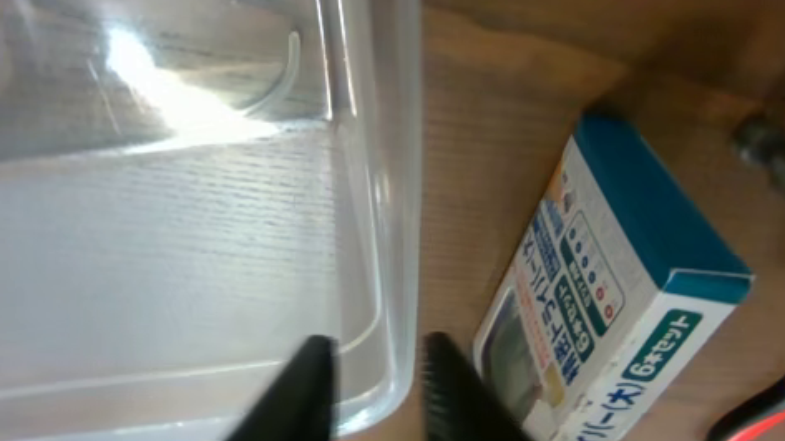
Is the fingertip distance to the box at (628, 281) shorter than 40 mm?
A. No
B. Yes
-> A
